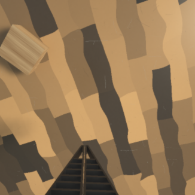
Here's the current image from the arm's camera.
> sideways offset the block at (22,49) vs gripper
Left: 0.071 metres.
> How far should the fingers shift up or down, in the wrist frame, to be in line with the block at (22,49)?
Up: 0.093 metres.
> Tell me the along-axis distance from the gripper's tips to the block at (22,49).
0.056 metres.
